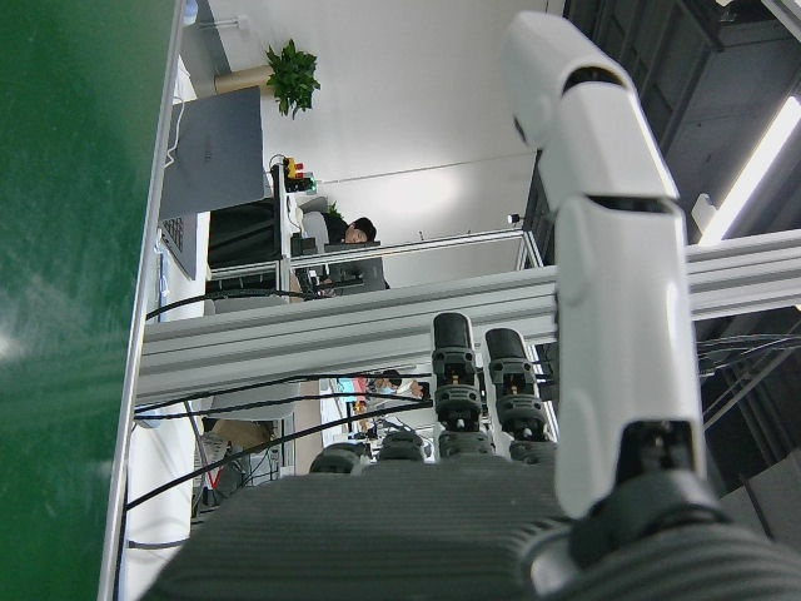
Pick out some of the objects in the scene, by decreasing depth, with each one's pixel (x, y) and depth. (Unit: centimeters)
- gray laptop: [218, 154], 117.9 cm
- aluminum frame beam: [383, 328], 47.2 cm

